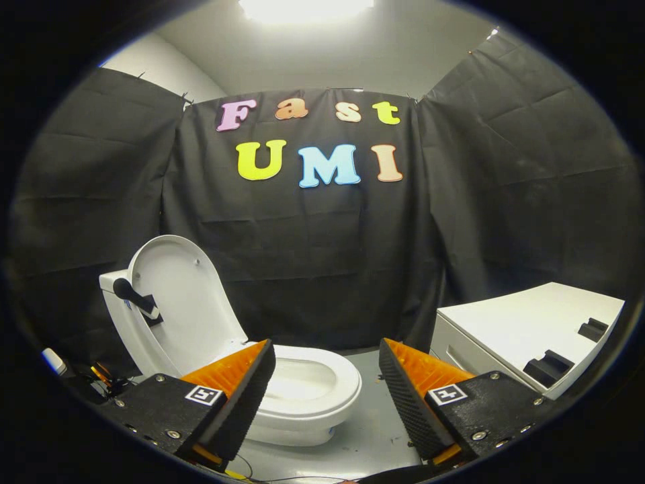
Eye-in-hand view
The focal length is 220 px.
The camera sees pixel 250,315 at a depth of 1157 millimetres.
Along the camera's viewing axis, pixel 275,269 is 1172 millimetres out.
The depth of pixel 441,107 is 1012 millimetres.
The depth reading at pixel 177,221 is 1117 millimetres.
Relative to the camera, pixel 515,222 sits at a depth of 638 millimetres.
